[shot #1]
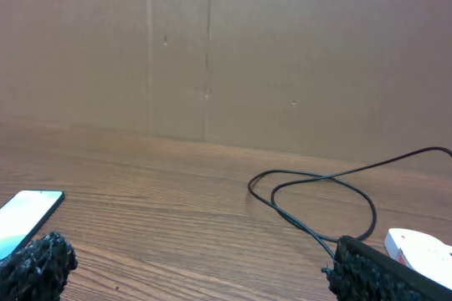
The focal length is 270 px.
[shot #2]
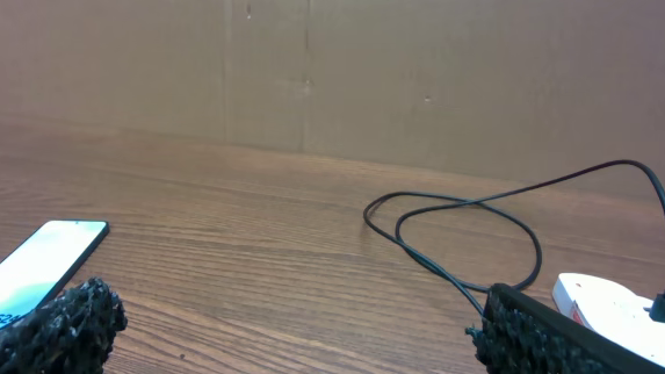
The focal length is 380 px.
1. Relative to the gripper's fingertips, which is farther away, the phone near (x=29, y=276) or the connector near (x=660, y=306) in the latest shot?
the phone
